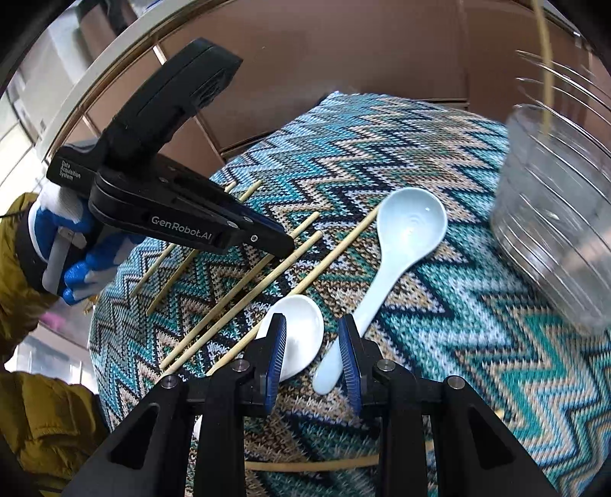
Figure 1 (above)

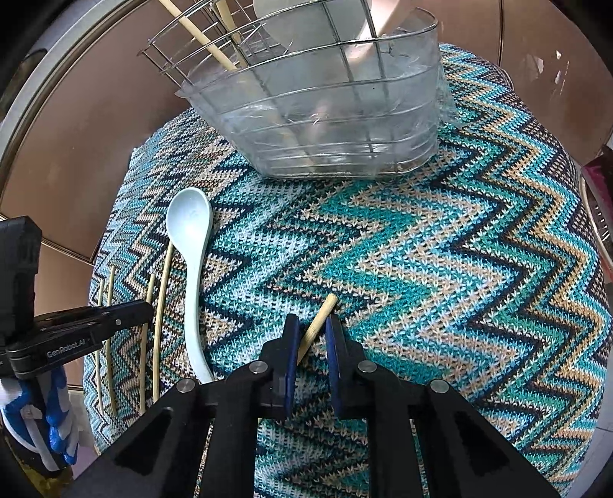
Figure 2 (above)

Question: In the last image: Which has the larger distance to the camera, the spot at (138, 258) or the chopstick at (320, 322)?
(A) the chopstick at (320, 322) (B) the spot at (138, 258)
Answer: (B) the spot at (138, 258)

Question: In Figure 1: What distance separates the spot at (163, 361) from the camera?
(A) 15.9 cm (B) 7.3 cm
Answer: (A) 15.9 cm

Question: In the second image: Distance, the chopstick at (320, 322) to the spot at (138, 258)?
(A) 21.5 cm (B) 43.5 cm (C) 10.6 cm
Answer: (A) 21.5 cm

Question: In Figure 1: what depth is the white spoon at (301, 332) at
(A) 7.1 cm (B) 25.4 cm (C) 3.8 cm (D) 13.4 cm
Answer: (D) 13.4 cm

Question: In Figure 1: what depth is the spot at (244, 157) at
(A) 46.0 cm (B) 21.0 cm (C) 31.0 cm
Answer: (C) 31.0 cm

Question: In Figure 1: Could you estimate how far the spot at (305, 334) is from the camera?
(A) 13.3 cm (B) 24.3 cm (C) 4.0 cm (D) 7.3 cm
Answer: (A) 13.3 cm

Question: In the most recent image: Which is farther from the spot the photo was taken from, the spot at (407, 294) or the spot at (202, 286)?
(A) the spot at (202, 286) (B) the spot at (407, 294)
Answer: (A) the spot at (202, 286)

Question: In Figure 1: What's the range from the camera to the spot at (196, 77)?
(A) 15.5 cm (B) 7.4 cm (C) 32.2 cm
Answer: (B) 7.4 cm

